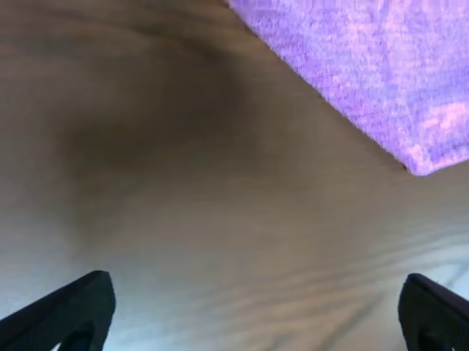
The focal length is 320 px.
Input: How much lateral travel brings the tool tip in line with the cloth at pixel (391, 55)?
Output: 11.0 cm right
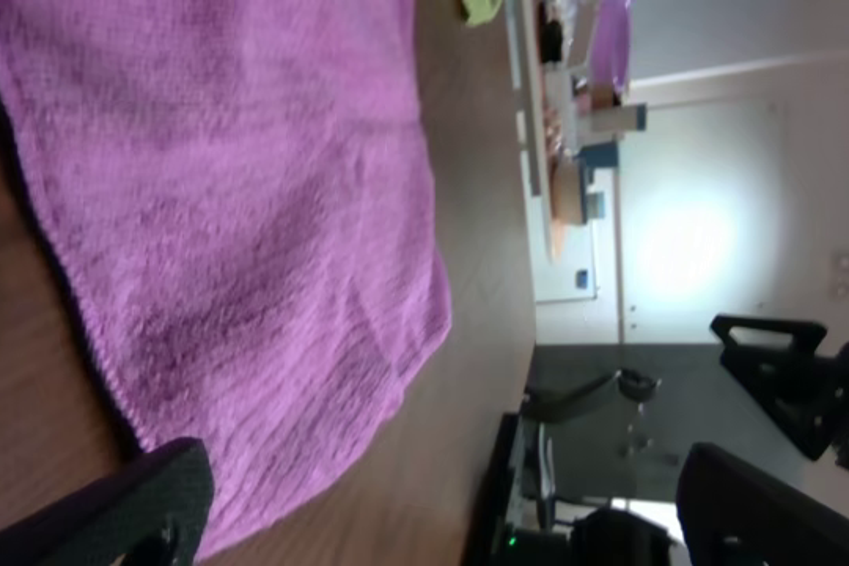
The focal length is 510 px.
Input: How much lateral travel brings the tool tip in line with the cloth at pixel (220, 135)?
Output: 7.6 cm left
